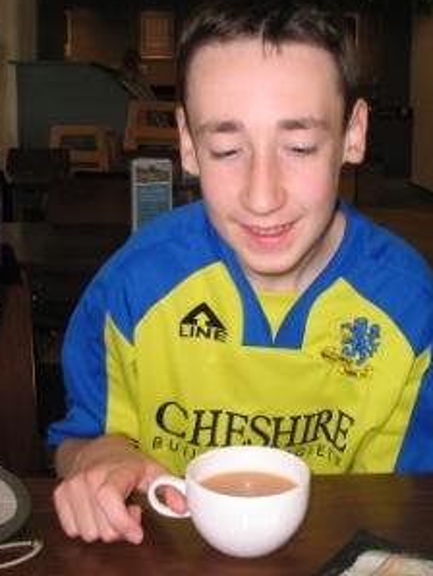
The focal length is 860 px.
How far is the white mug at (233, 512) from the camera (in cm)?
76.3
